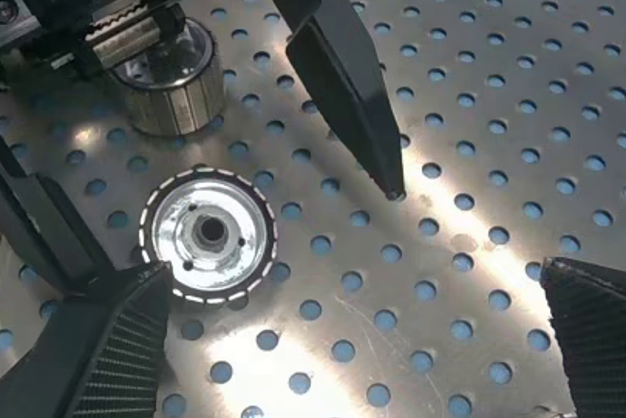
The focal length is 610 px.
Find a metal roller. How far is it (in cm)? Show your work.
Location: (172, 93)
Endpoints: (130, 117), (217, 58)
Size in pixels = √((217 − 130)² + (117 − 58)²) = 105 px
Physical size ≈ 3.6 cm
Depth = focal length × physical size ÷ size in pixels = 610 × 3.6 ÷ 105 = 20.9 cm
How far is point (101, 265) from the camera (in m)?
0.151
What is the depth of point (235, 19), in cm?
24.3
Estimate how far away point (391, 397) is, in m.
0.172
